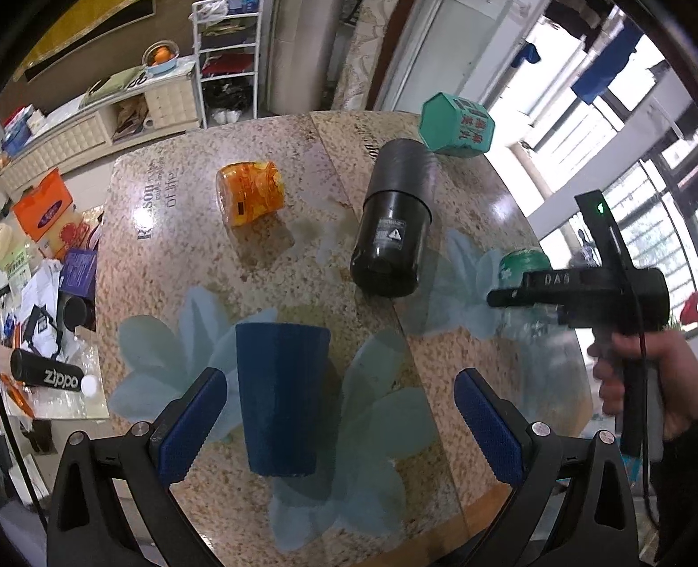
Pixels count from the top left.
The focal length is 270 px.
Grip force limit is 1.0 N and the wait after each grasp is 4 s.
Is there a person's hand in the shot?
Yes, a hand is visible at the right side holding a black device.

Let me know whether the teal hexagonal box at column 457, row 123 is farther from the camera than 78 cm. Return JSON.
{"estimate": false}

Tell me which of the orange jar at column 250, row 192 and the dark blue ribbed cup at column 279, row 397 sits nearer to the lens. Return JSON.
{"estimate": "dark blue ribbed cup"}

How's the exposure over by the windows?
Blown out, very bright

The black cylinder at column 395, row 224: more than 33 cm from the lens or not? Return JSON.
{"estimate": false}

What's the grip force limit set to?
The grip force limit is 1.0 N.

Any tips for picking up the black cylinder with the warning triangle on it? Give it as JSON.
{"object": "black cylinder with warning triangle", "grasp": "around the sides", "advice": "close gently and check the grip before lifting, the surface looks smooth"}

